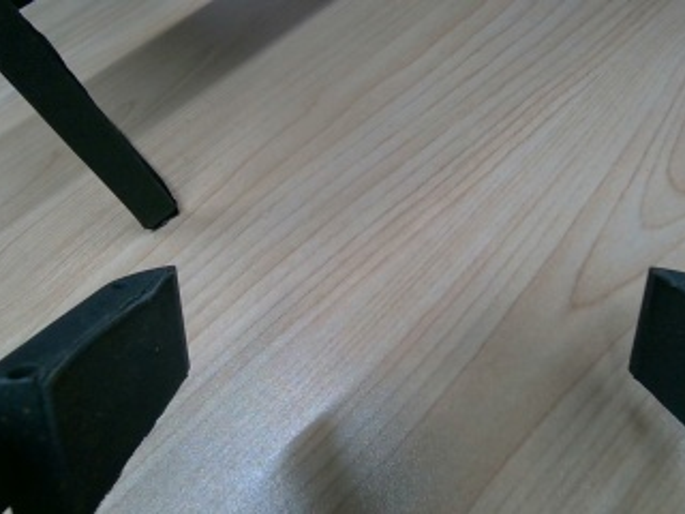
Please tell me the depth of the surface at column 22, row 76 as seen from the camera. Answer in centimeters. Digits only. 15.1
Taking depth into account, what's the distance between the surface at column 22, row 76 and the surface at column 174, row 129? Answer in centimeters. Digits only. 9.9
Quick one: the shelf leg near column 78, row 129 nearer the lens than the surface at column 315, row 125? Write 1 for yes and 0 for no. 1
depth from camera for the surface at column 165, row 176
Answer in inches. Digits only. 8.9
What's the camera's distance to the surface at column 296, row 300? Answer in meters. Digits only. 0.167
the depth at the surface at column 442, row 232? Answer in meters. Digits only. 0.167
